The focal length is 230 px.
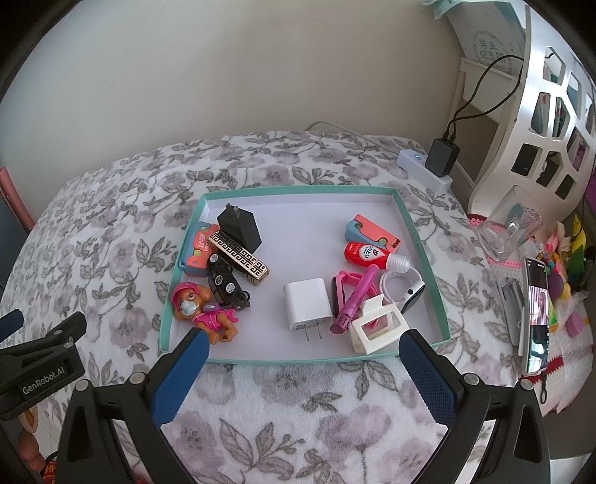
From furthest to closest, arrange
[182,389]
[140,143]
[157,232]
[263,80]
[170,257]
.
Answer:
[140,143] > [263,80] > [157,232] > [170,257] > [182,389]

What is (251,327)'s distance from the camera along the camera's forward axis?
0.23m

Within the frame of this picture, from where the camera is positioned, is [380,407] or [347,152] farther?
[347,152]

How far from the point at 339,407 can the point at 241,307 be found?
5.53 inches

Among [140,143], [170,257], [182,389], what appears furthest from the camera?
[140,143]

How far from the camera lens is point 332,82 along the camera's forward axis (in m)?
0.41

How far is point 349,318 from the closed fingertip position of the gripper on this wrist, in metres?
0.08

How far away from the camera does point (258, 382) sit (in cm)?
19.6

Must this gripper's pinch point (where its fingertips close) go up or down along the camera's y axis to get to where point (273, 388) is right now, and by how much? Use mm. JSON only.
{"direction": "down", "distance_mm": 83}

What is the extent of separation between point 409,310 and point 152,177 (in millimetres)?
530

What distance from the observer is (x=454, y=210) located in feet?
1.11

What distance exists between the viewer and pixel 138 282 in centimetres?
25.9

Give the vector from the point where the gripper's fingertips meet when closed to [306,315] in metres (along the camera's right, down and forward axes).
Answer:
(0.003, 0.012, 0.077)

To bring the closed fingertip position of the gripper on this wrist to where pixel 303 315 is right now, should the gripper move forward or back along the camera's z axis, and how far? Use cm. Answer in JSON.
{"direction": "forward", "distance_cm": 7.7}

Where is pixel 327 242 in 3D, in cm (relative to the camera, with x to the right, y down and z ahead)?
(3.3, -2.5, 28.9)

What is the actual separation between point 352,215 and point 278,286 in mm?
149

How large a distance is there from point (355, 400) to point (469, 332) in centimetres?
16.2

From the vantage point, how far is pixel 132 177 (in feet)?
1.39

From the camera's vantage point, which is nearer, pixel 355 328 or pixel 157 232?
pixel 355 328

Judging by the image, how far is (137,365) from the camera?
0.20m

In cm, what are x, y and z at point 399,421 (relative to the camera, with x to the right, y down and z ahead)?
(9.4, 15.4, 16.8)

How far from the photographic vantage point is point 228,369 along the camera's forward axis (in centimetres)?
20.3

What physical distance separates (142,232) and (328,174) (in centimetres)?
33.3

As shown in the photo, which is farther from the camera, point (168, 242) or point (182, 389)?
point (168, 242)

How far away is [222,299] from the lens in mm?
218

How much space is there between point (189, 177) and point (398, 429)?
1.630ft

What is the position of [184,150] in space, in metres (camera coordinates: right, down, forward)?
(-0.292, -0.278, 0.465)
